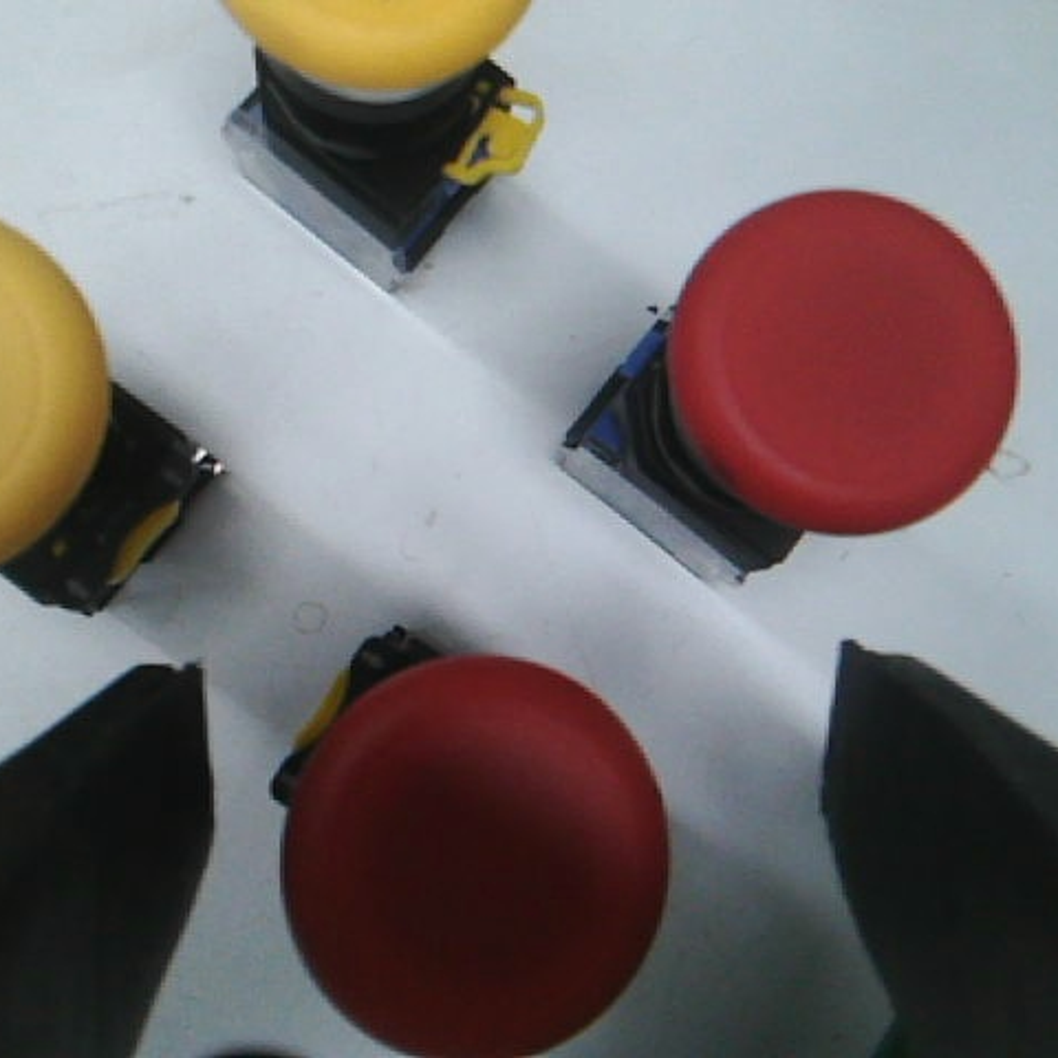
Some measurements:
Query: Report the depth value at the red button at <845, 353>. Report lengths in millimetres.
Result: It's about 117 mm away.
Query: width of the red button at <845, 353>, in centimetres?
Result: Close to 3.8 cm.
